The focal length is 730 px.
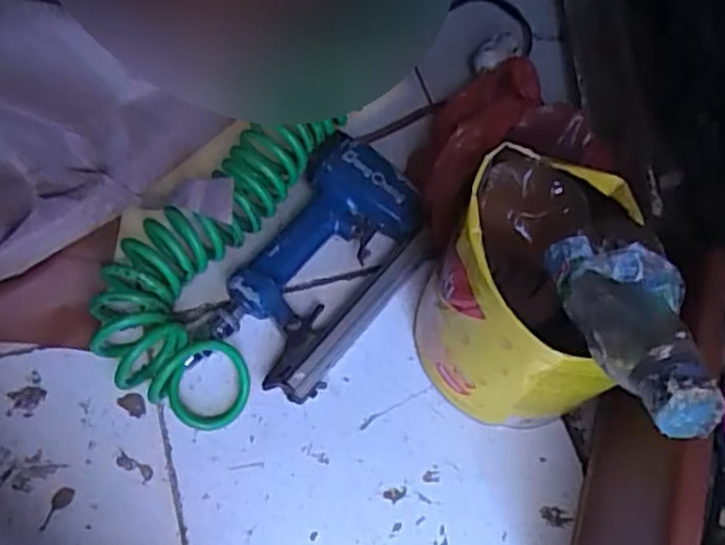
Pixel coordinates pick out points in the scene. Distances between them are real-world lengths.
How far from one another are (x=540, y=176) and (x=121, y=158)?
0.323m

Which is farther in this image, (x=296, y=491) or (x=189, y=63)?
(x=189, y=63)

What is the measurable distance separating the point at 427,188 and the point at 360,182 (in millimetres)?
55

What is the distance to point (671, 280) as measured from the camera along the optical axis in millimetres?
402

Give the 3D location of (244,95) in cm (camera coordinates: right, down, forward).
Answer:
(-10.9, -16.5, 67.3)

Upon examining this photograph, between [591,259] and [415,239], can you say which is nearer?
[591,259]

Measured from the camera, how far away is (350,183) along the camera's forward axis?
59.1 cm

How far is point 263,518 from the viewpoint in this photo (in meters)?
0.514

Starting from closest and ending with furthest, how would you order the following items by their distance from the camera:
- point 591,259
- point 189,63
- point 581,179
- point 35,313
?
point 591,259
point 581,179
point 35,313
point 189,63

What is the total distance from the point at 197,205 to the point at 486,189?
0.219 meters

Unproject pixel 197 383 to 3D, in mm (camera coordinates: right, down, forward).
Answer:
(-126, 84, 551)

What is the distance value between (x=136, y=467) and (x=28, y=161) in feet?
0.814

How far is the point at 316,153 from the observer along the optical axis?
0.611 meters

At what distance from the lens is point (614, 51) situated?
0.633m

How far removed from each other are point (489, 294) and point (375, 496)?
0.599ft

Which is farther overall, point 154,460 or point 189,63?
point 189,63

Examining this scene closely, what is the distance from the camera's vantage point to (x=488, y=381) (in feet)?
1.635

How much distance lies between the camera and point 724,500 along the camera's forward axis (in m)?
0.502

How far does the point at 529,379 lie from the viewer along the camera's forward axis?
0.460 m

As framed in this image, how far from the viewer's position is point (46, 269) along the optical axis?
1.830ft

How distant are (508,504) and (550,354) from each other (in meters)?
0.162

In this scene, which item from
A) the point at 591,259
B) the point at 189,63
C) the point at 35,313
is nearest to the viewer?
the point at 591,259

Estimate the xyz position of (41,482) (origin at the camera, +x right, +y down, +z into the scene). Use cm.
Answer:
(-22.5, 14.7, 50.7)
